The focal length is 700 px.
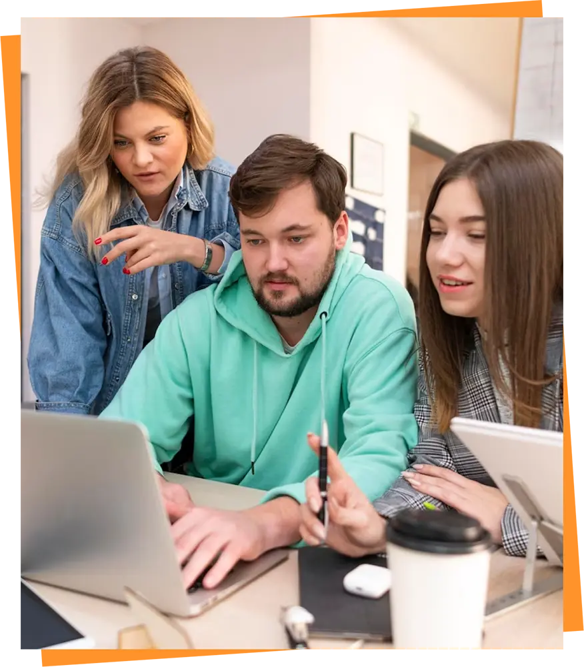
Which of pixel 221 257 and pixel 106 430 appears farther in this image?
pixel 221 257

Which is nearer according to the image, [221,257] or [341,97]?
[221,257]

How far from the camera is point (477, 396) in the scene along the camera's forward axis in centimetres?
114

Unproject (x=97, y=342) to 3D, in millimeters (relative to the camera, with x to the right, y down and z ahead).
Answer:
(-447, 21, 1608)

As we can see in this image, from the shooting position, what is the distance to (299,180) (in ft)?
4.39

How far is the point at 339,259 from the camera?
1.42 metres

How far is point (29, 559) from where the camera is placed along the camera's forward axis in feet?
2.87

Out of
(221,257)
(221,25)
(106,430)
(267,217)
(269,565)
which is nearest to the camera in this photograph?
(106,430)

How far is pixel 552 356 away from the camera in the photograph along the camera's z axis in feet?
3.45

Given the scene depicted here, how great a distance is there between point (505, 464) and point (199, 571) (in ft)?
1.28

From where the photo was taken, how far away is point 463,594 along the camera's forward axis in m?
0.64

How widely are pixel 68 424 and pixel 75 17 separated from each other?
291 centimetres

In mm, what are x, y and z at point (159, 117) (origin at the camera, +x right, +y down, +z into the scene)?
(-286, -467, 1512)

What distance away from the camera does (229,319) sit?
1389 millimetres

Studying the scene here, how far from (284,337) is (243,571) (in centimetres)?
62

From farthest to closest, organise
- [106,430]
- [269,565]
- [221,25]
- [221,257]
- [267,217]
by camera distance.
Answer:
[221,25]
[221,257]
[267,217]
[269,565]
[106,430]

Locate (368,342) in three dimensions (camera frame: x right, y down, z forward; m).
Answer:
(0.14, 0.02, 1.28)

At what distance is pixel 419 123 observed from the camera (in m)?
4.18

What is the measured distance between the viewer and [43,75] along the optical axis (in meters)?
2.98

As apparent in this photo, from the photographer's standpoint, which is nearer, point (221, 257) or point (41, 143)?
point (221, 257)

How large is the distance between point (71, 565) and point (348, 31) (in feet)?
9.26

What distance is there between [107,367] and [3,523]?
0.85 metres

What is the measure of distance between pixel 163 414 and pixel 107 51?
240 cm
